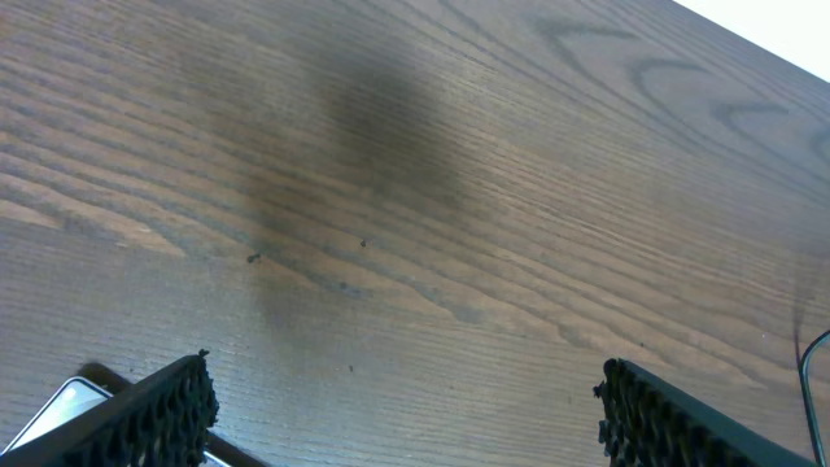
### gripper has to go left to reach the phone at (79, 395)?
yes

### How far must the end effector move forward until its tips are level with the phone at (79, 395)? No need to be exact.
3 inches

